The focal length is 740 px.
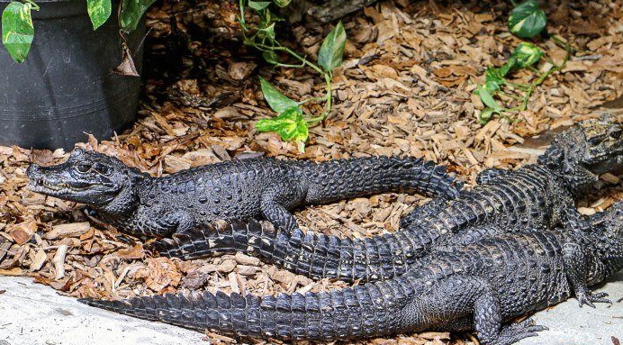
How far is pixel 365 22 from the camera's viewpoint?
6.41 m

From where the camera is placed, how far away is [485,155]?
5347 mm

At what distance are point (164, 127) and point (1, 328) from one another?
2.06 metres

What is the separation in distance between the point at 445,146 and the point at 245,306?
231 cm

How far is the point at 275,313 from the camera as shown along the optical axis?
3.66 m

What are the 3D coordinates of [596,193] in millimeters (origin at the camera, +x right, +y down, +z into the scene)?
(2066, 149, 5244)

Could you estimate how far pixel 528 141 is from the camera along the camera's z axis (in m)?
5.45

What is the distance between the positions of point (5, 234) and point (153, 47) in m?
2.08

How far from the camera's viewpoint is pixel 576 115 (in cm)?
564

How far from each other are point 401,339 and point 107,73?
2.36 m

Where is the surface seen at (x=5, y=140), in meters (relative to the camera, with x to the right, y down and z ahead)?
(-1.87, -0.20, 4.61)

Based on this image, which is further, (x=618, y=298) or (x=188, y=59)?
(x=188, y=59)

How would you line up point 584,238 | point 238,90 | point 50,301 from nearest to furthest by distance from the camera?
point 50,301
point 584,238
point 238,90

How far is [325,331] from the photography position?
371 cm

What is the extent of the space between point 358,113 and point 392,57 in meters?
0.78

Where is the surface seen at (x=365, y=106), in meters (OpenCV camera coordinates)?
(0.42, -0.50, 5.62)

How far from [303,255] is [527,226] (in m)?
1.48

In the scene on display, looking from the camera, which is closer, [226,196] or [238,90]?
[226,196]

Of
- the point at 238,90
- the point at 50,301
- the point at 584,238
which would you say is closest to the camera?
the point at 50,301

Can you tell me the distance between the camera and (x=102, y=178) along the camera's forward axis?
14.0ft

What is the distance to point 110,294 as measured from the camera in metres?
3.97

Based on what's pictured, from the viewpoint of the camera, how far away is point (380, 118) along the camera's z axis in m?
5.56

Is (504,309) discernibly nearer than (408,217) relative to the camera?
Yes
